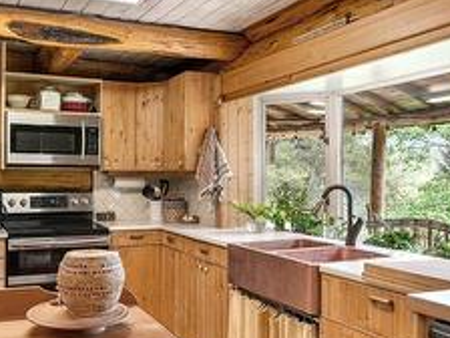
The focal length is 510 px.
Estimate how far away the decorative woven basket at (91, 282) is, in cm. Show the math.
Opposite edges: (56, 282), (125, 282)
Actual span ≈ 16.9 cm
Span in pixels = 125 - 56 = 69 px
Distance from the camera = focal length × actual span / span in pixels = 510 × 16.9 / 69 = 124.9 cm
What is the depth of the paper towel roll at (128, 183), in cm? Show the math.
Opposite edges: (112, 182), (145, 183)
Actual span ≈ 31.5 cm
Span in pixels = √((145 - 112)² + (183 - 182)²) = 33 px
Distance from the camera = focal length × actual span / span in pixels = 510 × 31.5 / 33 = 486.8 cm
